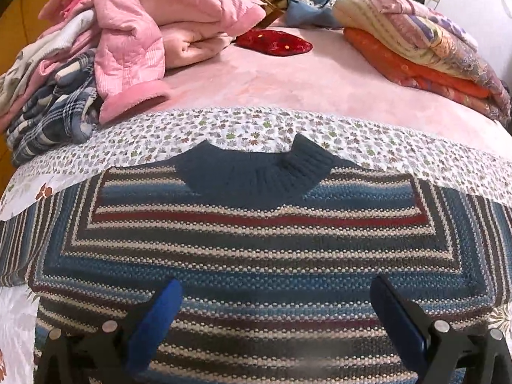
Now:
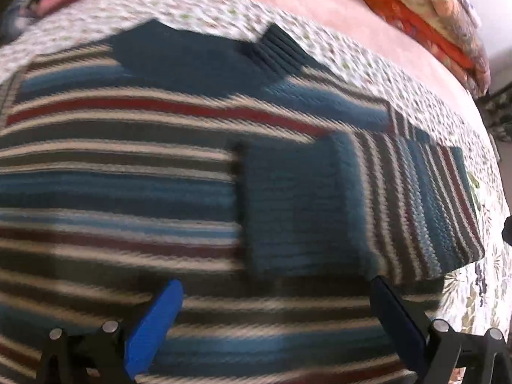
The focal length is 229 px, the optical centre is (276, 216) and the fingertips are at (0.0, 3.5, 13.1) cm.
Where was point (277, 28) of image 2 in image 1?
[305, 138]
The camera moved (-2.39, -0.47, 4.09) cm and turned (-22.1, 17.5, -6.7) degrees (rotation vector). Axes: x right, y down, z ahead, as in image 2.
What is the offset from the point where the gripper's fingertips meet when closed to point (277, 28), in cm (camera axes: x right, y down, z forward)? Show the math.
Match in image 1: (305, 138)
Lens distortion: too large to triangulate
Depth ≈ 16.0 cm
Right of the camera ≈ 0.0 cm
Down from the camera ≈ -17.6 cm
From the fingertips = (right, down, depth) - fingertips = (0.0, -17.6, 16.0) - (0.0, 3.5, 13.1) = (0.0, -21.1, 2.9) cm
Between the fingers? no
